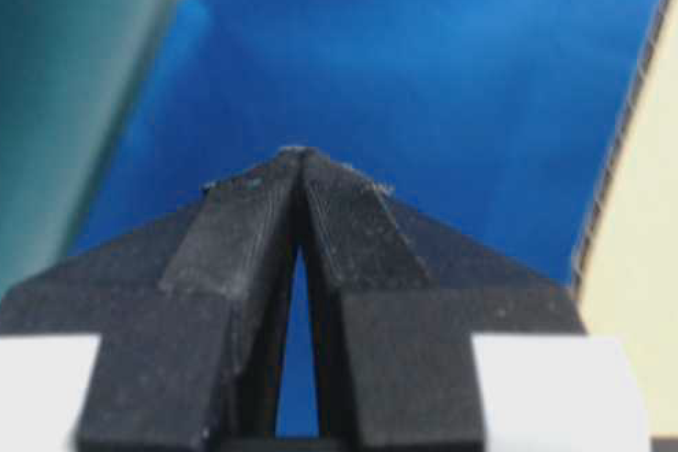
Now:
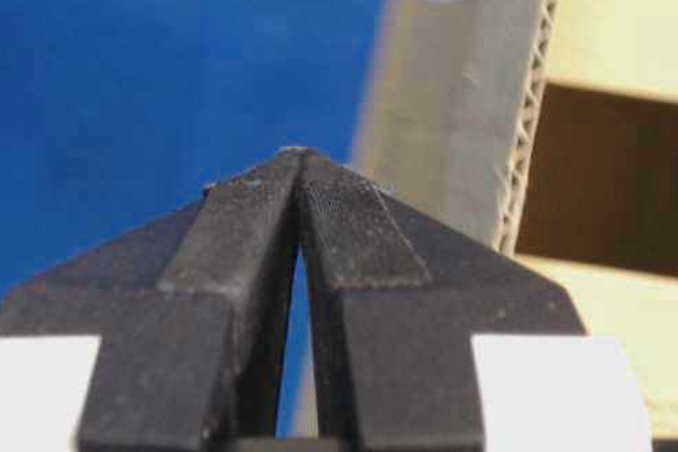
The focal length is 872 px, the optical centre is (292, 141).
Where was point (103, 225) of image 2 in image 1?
hidden
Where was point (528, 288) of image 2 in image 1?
on the gripper
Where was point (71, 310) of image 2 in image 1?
on the gripper
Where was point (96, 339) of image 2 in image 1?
on the gripper
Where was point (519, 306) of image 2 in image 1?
on the gripper
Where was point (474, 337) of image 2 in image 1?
on the gripper
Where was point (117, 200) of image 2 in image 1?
hidden
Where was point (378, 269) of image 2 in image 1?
on the gripper
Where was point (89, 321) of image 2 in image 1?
on the gripper
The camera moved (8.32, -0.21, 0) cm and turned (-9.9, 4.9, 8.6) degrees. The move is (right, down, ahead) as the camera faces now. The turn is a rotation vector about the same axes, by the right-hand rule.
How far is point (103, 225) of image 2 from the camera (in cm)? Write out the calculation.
Match in image 1: hidden, so can't triangulate
Depth ≈ 33.2 cm
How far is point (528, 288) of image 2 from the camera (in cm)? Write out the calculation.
Match in image 1: it moves with the camera, so can't triangulate
Depth ≈ 7.9 cm
